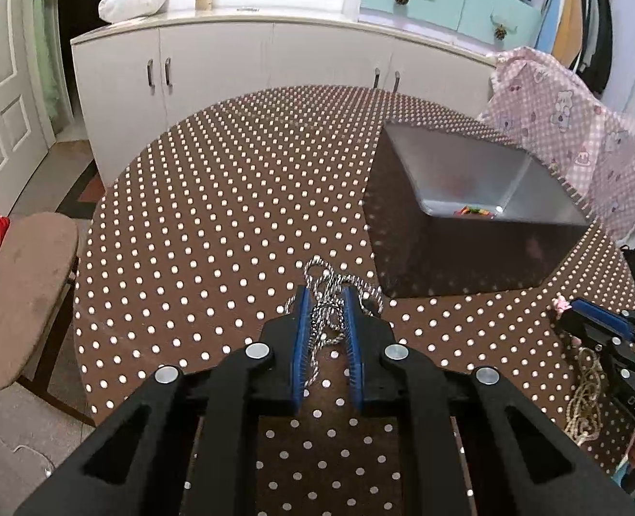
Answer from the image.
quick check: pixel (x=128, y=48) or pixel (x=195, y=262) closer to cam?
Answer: pixel (x=195, y=262)
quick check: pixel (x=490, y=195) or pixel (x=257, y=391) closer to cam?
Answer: pixel (x=257, y=391)
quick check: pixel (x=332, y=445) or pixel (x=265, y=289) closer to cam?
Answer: pixel (x=332, y=445)
